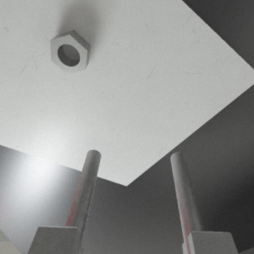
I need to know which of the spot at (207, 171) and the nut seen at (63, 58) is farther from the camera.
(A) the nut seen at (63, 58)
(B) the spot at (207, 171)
B
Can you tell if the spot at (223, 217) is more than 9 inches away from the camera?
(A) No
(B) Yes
B
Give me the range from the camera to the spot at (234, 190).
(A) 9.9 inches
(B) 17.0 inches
B
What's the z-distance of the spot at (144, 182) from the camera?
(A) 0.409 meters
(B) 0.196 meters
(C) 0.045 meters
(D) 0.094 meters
A
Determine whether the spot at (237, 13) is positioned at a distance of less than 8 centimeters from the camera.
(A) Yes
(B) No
B
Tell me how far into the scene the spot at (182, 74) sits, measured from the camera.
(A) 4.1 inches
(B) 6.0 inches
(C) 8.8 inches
C
